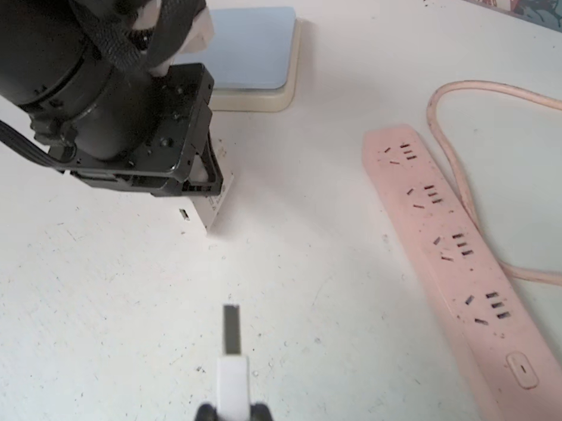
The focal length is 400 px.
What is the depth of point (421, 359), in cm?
26.8
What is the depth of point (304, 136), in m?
0.39
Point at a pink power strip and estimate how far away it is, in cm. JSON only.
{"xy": [534, 414], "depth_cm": 22.0}
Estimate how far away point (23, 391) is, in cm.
29.4
